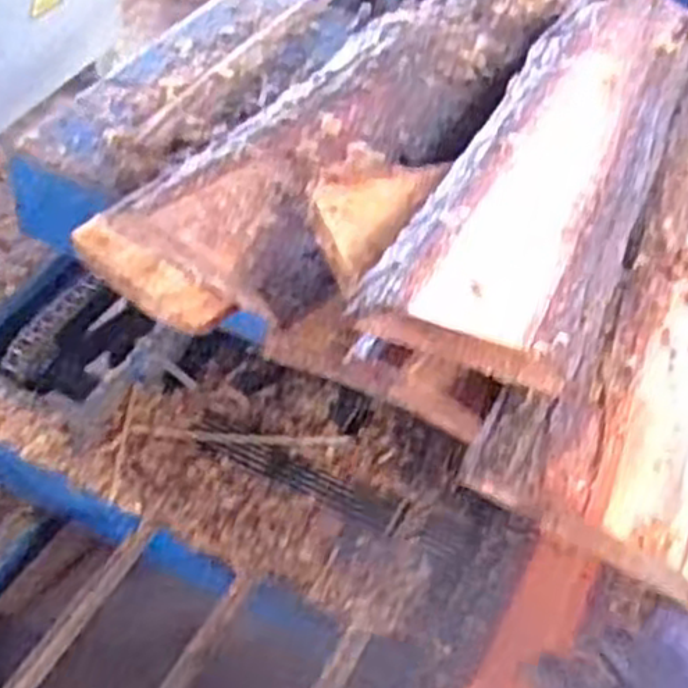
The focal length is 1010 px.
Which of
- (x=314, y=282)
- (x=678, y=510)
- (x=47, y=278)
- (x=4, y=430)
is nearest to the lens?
(x=678, y=510)

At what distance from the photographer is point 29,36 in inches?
79.73

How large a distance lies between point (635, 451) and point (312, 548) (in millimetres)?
243

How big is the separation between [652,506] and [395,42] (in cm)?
42.8

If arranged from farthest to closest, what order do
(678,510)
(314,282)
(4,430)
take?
(4,430), (314,282), (678,510)

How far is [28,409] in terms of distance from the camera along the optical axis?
2.298 feet

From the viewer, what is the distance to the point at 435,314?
0.461m

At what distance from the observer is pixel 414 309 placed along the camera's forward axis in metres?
0.464

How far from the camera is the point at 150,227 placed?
56.9cm

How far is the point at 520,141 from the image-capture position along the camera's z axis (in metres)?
0.590

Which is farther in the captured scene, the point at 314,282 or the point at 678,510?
the point at 314,282

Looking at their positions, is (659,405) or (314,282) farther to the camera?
(314,282)

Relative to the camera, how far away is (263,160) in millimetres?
613

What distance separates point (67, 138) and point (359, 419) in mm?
280

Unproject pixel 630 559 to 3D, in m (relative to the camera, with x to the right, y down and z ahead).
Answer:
(0.121, 0.091, 0.430)

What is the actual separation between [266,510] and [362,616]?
91 mm

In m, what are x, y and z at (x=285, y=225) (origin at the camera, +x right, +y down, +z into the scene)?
(-0.033, -0.068, 0.580)

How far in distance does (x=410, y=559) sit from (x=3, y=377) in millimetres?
318

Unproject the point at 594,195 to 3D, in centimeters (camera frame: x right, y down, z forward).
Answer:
(13.7, -8.1, 55.3)

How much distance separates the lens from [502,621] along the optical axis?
58.4cm

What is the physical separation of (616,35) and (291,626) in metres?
0.470

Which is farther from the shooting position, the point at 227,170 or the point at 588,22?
the point at 588,22

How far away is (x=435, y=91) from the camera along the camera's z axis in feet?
2.325
